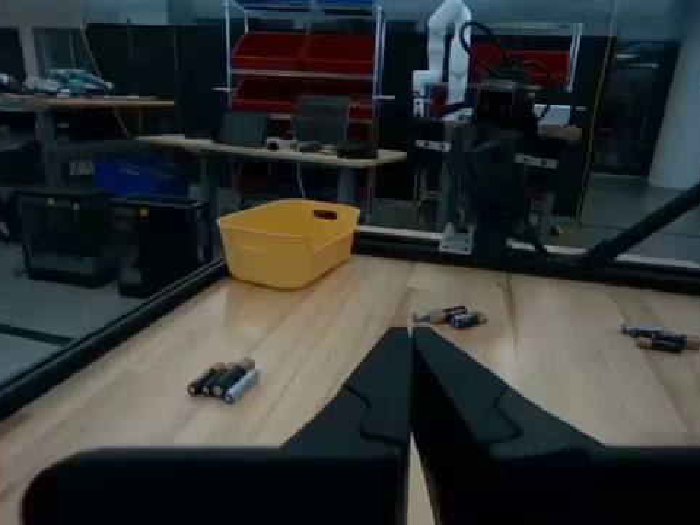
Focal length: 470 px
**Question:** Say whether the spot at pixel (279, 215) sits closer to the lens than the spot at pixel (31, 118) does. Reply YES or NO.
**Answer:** YES

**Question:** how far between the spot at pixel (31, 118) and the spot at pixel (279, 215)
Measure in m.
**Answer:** Around 3.44 m

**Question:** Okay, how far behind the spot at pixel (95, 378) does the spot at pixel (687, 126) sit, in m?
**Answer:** Around 3.99 m

